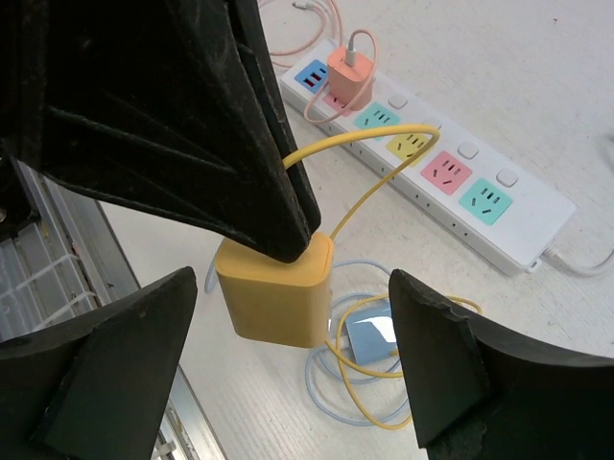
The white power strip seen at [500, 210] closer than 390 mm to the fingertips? Yes.
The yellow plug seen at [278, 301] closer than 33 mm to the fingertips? Yes.
